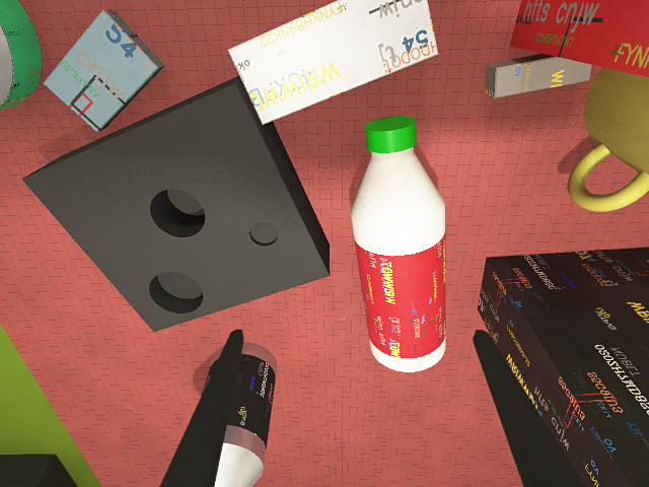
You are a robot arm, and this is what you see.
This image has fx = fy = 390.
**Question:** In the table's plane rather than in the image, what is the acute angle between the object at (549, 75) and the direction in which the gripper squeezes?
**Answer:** Approximately 10°.

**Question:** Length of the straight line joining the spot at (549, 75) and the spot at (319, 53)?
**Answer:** Approximately 0.137 meters.

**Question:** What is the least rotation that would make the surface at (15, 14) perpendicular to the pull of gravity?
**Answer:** Approximately 90°.

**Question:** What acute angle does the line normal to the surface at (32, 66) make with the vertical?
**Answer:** Approximately 90°.

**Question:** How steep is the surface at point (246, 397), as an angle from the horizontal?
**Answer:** Approximately 90°.

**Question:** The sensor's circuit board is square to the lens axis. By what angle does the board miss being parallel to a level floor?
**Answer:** Approximately 32°.

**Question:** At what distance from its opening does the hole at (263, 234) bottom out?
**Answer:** Approximately 0.004 meters.

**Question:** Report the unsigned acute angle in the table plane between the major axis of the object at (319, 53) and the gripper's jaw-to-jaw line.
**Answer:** Approximately 21°.

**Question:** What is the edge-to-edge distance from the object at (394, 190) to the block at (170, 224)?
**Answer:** Approximately 0.021 meters.

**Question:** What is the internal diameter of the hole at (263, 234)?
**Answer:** Approximately 0.019 meters.

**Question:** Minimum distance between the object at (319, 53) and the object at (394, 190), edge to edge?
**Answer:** Approximately 0.023 meters.

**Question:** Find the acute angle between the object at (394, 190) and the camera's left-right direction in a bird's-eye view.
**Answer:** Approximately 80°.

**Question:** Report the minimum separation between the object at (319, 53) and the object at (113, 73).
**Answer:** Approximately 0.049 meters.

